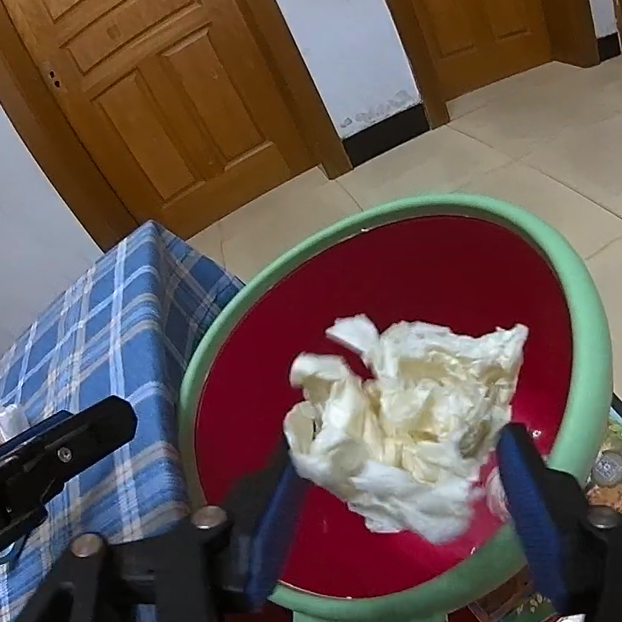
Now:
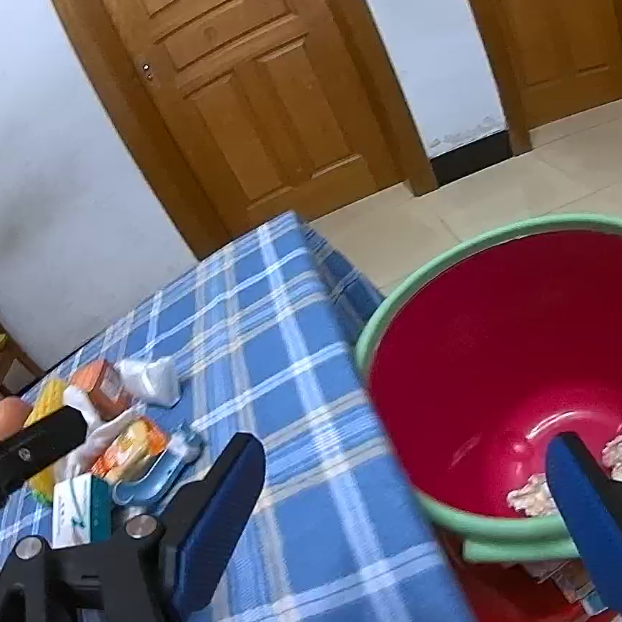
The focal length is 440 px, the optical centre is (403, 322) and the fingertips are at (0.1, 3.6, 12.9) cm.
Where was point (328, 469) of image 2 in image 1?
[127, 536]
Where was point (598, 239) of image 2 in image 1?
[458, 223]
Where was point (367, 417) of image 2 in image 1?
[163, 476]
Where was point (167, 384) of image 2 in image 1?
[17, 431]
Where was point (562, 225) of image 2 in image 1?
[417, 211]
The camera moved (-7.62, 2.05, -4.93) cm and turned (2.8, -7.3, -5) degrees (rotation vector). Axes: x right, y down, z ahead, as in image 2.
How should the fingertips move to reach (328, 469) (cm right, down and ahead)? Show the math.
Match in image 1: (127, 536)
Lens distortion: too large to triangulate
Depth: about 21.6 cm
Right of the camera: about -3.9 cm
Down from the camera: about 7.6 cm
Offset = (right, down, depth) - fingertips = (-3.9, 7.6, 21.6) - (0.1, 3.6, 12.9) = (-4.0, 4.0, 8.7) cm
Between the fingers? no
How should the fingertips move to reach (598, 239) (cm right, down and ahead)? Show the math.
Match in image 1: (458, 223)
Lens distortion: too large to triangulate
Depth: about 30.4 cm
Right of the camera: about 14.7 cm
Down from the camera: about -6.3 cm
Offset = (right, down, depth) - fingertips = (14.7, -6.3, 30.4) - (0.1, 3.6, 12.9) = (14.6, -9.9, 17.5) cm
Between the fingers? no
